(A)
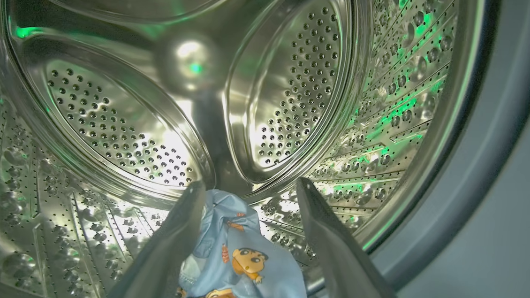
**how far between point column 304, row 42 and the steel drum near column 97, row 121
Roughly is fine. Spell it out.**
Three hundred sixty-seven millimetres

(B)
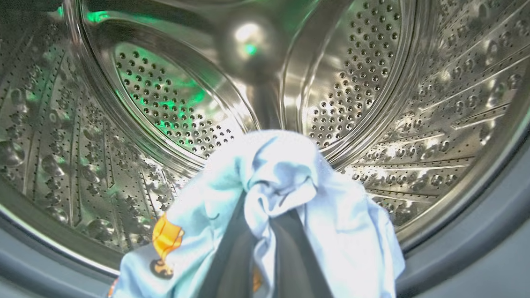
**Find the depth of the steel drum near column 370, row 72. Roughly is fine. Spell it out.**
Three hundred eighty-five millimetres

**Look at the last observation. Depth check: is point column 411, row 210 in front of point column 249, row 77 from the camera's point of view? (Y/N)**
Y

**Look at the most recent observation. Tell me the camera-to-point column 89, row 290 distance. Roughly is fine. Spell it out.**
One hundred fifty-two millimetres

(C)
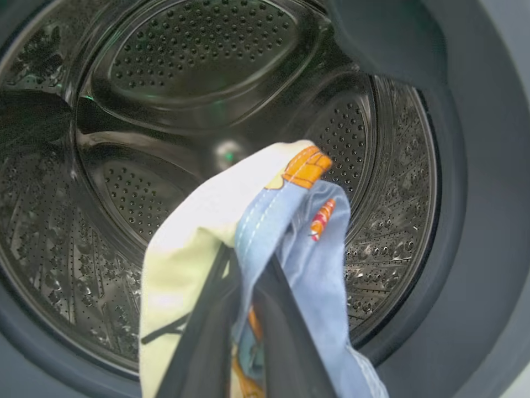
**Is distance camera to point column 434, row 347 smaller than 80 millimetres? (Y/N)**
N

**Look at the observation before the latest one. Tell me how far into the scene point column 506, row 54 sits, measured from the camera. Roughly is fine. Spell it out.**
Two hundred nine millimetres

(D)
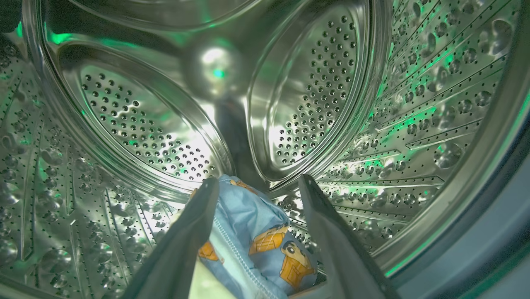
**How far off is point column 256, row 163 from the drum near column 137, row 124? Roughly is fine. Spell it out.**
Two hundred thirty-two millimetres

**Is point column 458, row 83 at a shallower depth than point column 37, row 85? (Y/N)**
Y

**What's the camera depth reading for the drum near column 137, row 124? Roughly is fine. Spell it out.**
Three hundred seventy-two millimetres

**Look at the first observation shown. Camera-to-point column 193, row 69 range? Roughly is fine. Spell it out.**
Three hundred forty-two millimetres

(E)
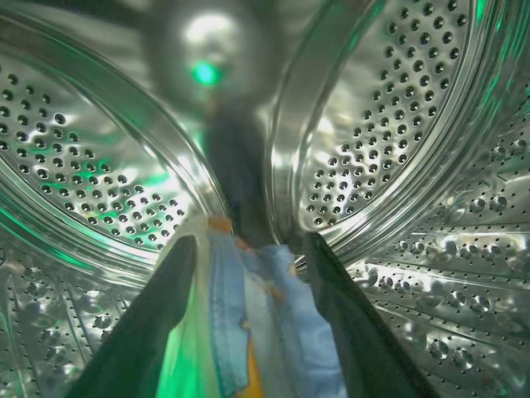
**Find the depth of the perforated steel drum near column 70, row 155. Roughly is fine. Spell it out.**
Two hundred sixty-eight millimetres

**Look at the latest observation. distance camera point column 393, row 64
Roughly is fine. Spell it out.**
Two hundred fifty-five millimetres

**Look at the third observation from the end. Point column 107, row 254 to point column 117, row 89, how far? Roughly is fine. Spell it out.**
Two hundred seventy-two millimetres

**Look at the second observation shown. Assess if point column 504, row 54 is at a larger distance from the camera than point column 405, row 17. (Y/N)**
N

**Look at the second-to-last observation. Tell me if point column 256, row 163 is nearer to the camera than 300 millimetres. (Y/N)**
N

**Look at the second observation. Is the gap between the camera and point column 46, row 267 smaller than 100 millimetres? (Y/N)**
N

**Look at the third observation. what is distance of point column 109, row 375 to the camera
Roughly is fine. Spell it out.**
Two hundred twenty-four millimetres

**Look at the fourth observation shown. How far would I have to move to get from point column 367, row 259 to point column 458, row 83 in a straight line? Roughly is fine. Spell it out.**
Two hundred forty-four millimetres

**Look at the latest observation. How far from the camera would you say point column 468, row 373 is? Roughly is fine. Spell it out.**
Two hundred one millimetres

